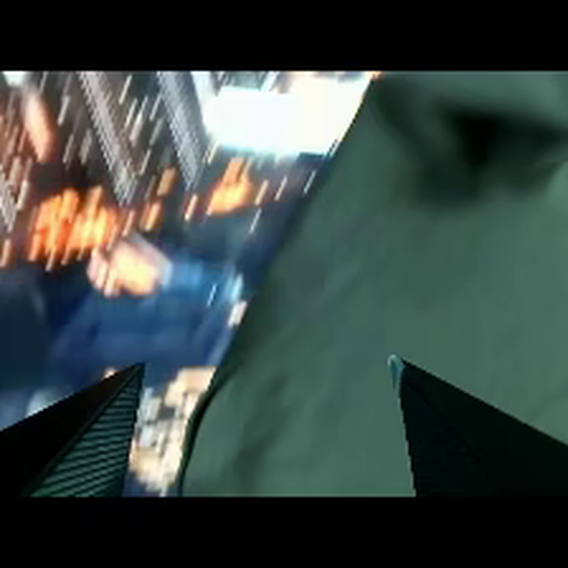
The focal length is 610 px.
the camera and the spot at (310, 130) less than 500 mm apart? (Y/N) Y
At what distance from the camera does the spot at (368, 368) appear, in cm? Maybe 34.3 cm.
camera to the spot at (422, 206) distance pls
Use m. The spot at (422, 206) sits about 0.335 m away.
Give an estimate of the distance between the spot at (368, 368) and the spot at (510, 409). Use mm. Just about 102 mm.
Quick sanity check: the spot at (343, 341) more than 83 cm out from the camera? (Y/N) N
